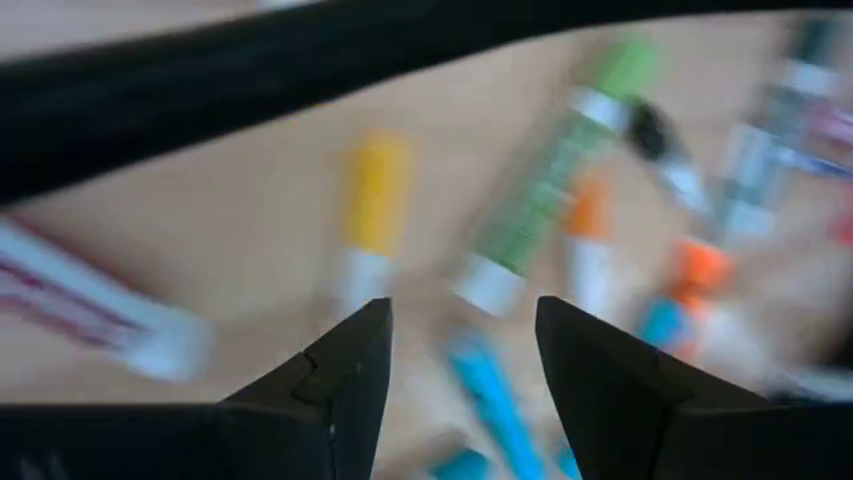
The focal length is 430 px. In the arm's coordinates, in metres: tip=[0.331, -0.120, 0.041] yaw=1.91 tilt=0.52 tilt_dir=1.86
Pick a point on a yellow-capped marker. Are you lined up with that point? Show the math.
Yellow-capped marker: pixel (369, 215)
Going straight down, the gripper lands at: (388, 255)
Gap right in the picture ≈ -0.006 m
Gap up in the picture ≈ 0.016 m
Picture right, in the arm's axes = (cos(yaw), sin(yaw)) = (cos(1.91), sin(1.91)) = (-0.333, 0.943)
Picture up, in the arm's axes = (-sin(yaw), cos(yaw)) = (-0.943, -0.333)
Move = gap right × picture right + gap up × picture up = -0.006 × (-0.333, 0.943) + 0.016 × (-0.943, -0.333) = (-0.013, -0.011) m
New position = tip + move = (0.331, -0.120) + (-0.013, -0.011) = (0.318, -0.131) m
Length of the move = √((-0.013)² + (-0.011)²) = 0.017 m
Lined up (within 0.02 m)? 0.017 < 0.02, so yes
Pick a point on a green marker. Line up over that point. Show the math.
Green marker: pixel (553, 188)
Going straight down, the gripper lands at: (388, 255)
Gap right in the picture ≈ 0.063 m
Gap up in the picture ≈ 0.018 m
Picture right, in the arm's axes = (cos(yaw), sin(yaw)) = (cos(1.91), sin(1.91)) = (-0.333, 0.943)
Picture up, in the arm's axes = (-sin(yaw), cos(yaw)) = (-0.943, -0.333)
Move = gap right × picture right + gap up × picture up = 0.063 × (-0.333, 0.943) + 0.018 × (-0.943, -0.333) = (-0.038, 0.053) m
New position = tip + move = (0.331, -0.120) + (-0.038, 0.053) = (0.293, -0.067) m
Length of the move = √((-0.038)² + 0.053²) = 0.065 m
Lined up to begin with (within 0.02 m)? 0.065 ≥ 0.02, so no
